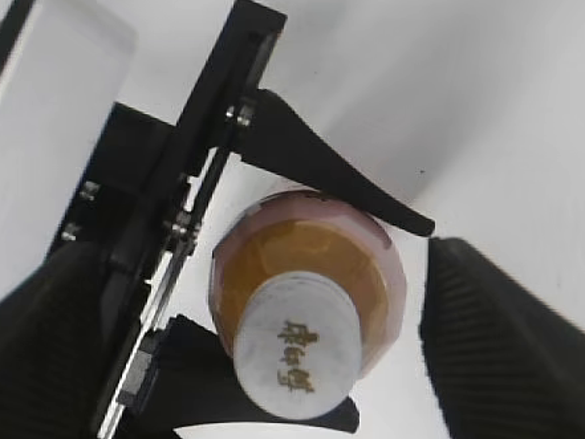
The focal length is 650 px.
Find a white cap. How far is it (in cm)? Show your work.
Position in the image: (297, 340)
Opposite edges: (297, 271), (297, 419)
Size in the image = 419 − 271 = 148 px
Real size ≈ 3.3 cm
Depth = focal length × real size ÷ size in the image = 650 × 3.3 ÷ 148 = 14.5 cm
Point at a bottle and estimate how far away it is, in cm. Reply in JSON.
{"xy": [307, 297], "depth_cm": 14.8}
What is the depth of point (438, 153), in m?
0.355
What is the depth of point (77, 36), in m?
0.130
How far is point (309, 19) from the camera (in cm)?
36.1
